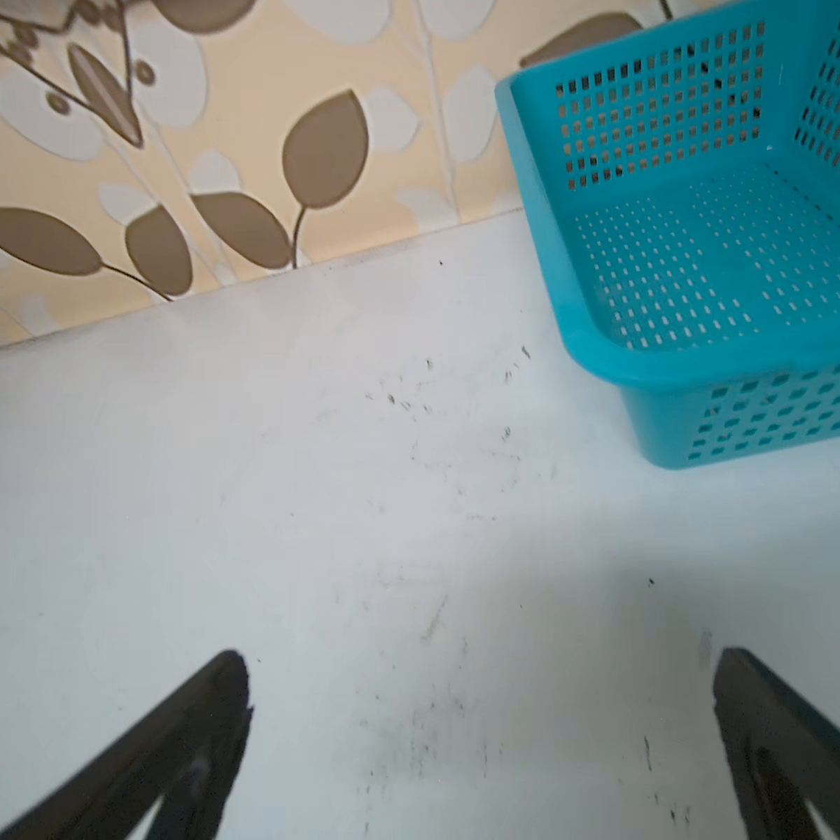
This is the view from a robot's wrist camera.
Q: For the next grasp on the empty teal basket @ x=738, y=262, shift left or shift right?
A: right
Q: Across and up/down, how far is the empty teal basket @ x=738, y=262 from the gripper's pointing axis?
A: 18.4 cm to the right / 2.6 cm up
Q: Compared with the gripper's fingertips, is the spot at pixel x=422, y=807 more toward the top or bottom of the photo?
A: bottom
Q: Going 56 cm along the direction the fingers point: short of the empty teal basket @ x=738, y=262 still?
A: no
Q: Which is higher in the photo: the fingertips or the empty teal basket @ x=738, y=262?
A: the empty teal basket @ x=738, y=262
